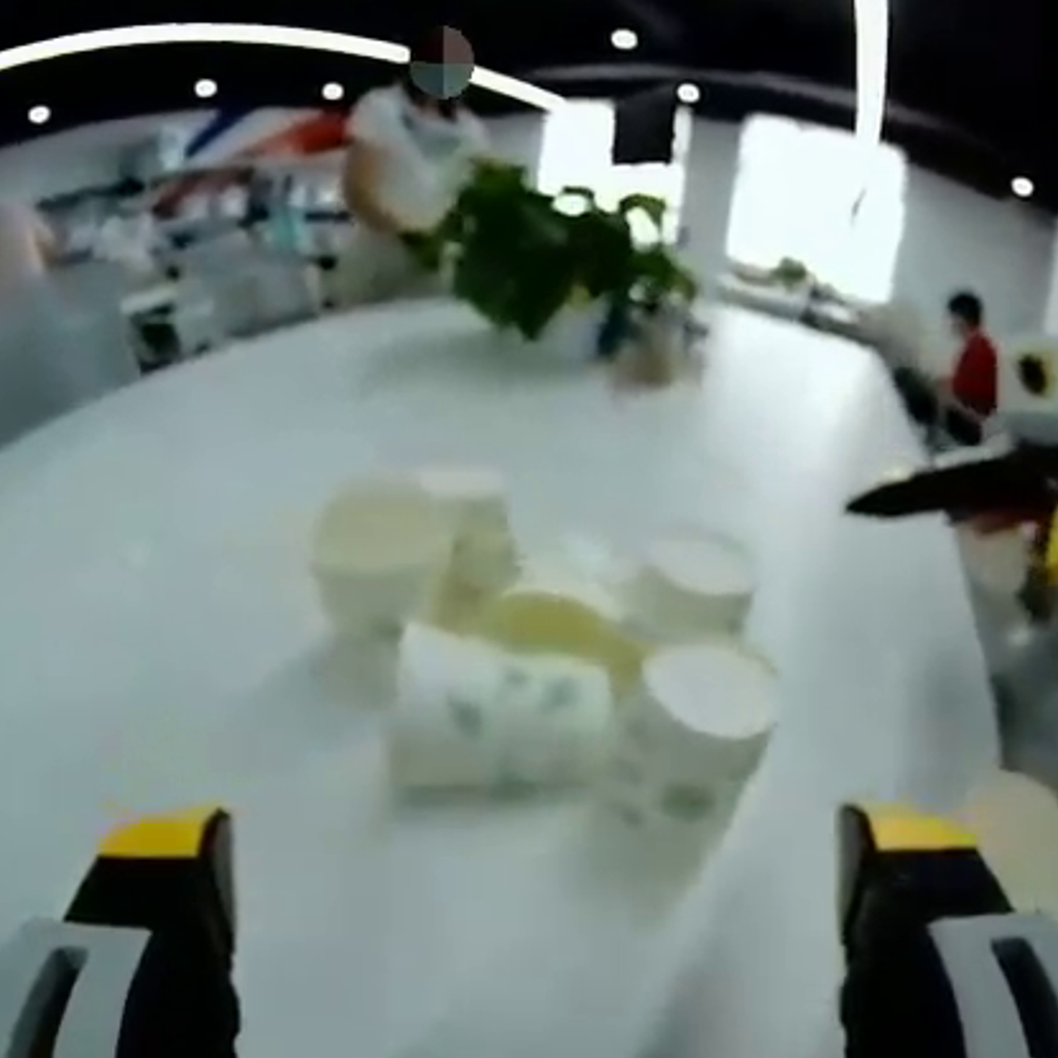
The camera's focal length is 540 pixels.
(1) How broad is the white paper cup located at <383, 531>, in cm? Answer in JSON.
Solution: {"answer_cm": 6.1}
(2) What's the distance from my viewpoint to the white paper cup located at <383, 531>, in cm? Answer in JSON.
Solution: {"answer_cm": 24.1}
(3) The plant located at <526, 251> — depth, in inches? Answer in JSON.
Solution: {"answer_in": 22.6}
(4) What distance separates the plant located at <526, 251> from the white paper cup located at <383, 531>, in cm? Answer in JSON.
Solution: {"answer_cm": 51.1}
